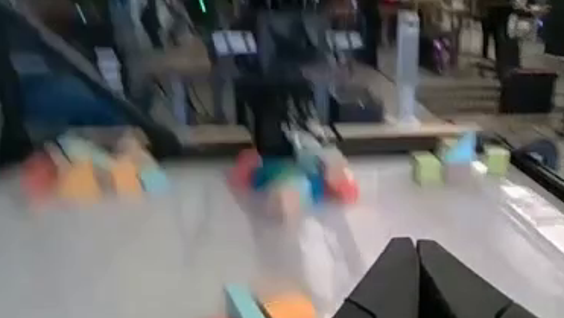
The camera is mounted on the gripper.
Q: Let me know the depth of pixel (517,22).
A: 377.9 centimetres
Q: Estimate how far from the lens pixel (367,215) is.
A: 53.2 centimetres
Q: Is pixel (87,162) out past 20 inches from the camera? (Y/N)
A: Y
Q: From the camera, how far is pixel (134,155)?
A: 67.6 centimetres
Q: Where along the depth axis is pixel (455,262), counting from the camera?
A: 8.9 centimetres
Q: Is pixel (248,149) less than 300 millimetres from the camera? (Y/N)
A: N
